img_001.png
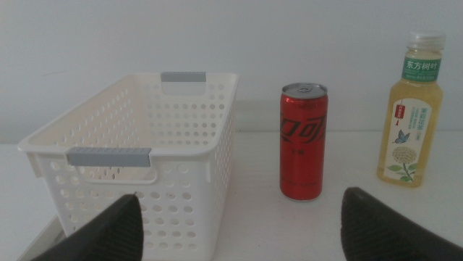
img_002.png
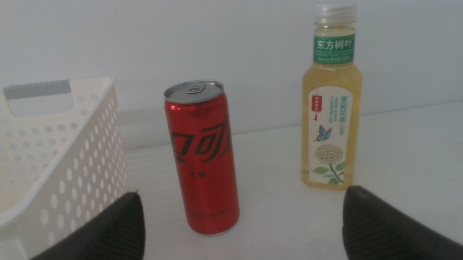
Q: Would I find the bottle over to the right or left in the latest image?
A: right
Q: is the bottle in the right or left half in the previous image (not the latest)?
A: right
